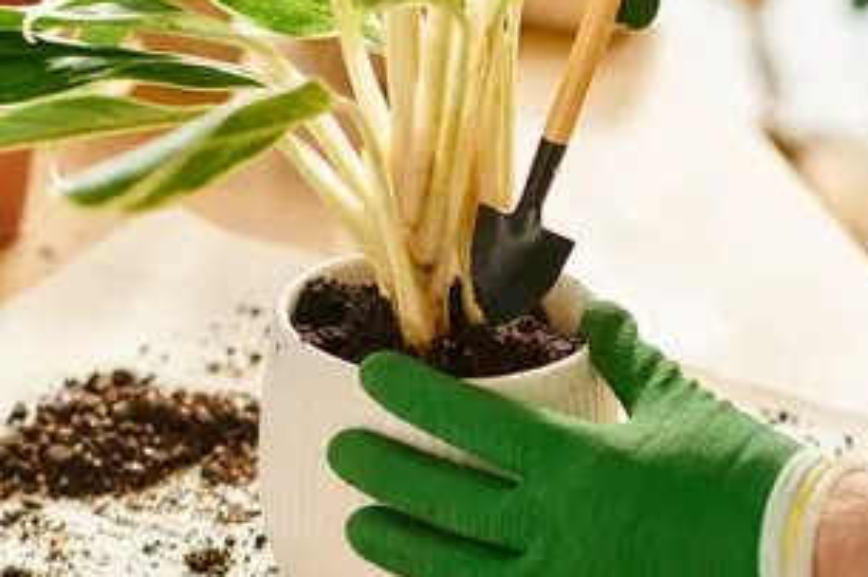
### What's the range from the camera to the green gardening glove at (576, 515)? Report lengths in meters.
about 1.204 m

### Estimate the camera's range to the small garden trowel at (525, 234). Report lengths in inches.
about 50.0 in

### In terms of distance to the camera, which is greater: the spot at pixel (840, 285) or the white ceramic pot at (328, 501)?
the spot at pixel (840, 285)

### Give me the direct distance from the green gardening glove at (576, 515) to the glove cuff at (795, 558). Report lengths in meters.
about 0.089 m

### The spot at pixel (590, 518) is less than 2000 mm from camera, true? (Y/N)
Y

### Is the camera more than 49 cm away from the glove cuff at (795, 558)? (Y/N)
Y

